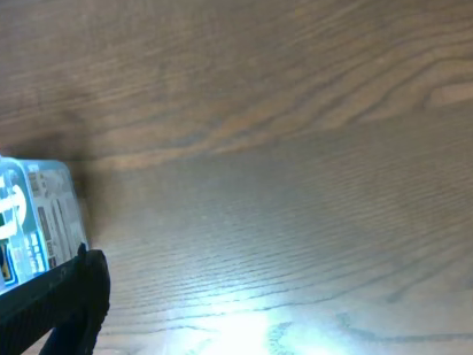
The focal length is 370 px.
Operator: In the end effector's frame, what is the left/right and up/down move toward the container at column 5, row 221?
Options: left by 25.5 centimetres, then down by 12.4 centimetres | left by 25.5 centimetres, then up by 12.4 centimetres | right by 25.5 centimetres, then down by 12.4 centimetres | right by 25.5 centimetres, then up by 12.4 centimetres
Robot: left by 25.5 centimetres, then down by 12.4 centimetres
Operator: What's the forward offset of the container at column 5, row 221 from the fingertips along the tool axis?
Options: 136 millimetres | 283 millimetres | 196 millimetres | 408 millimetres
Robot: 196 millimetres
